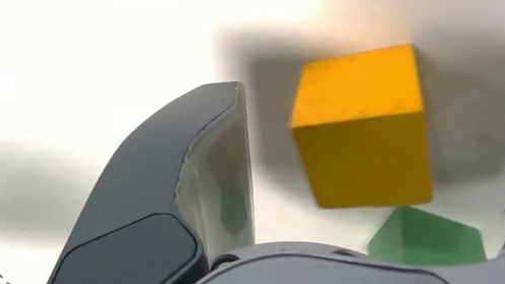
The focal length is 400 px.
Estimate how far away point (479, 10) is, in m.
0.129
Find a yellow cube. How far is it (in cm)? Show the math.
Position in the image: (359, 122)
Edges: (296, 142), (425, 122)
Span in the image = sqrt((425 - 296)^2 + (142 - 122)^2) = 131 px
Actual span ≈ 3.9 cm
Depth = focal length * actual span / span in the image = 400 * 3.9 / 131 = 11.9 cm
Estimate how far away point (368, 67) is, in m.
0.138
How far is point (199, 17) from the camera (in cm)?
15.7
